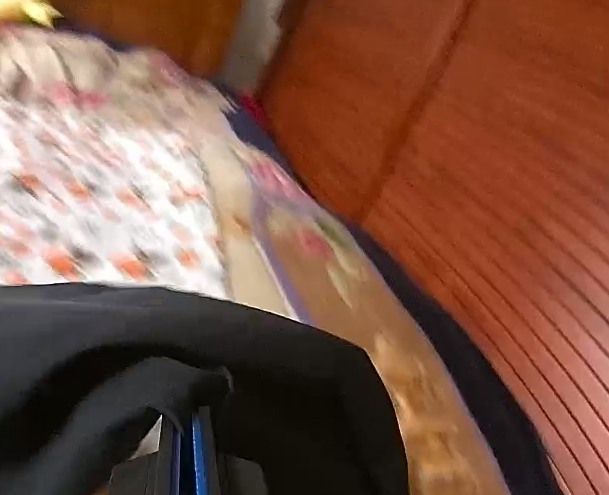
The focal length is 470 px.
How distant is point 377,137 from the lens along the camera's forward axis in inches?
36.30

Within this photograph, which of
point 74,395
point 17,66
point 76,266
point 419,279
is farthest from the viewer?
point 17,66

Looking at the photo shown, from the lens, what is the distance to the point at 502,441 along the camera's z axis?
1.390ft

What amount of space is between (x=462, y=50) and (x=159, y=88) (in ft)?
2.72

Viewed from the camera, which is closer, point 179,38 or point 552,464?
point 552,464

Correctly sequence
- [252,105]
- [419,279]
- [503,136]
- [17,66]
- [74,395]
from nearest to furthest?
[74,395] < [503,136] < [419,279] < [17,66] < [252,105]

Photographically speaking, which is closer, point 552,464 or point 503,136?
point 552,464

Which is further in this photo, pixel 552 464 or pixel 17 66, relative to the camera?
pixel 17 66

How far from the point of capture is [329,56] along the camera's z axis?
3.893 feet

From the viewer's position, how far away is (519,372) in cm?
53.6

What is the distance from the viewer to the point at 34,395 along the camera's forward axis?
129mm

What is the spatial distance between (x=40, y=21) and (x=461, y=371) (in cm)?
139.1

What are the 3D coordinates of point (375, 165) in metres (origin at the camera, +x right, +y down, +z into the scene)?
(0.142, -0.159, 0.907)

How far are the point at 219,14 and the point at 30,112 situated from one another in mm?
1099

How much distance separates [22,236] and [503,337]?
58.3 centimetres

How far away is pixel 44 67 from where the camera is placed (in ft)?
3.35

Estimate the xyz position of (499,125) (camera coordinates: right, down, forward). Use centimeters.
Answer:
(30.2, -18.7, 65.5)

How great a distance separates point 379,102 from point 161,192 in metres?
0.54

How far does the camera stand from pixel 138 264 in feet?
1.47

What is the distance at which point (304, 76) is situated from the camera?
4.194ft

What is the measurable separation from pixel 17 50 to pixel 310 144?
2.705ft

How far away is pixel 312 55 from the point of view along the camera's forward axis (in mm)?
1267

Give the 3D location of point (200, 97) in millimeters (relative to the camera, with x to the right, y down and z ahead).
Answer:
(-282, -437, 1287)
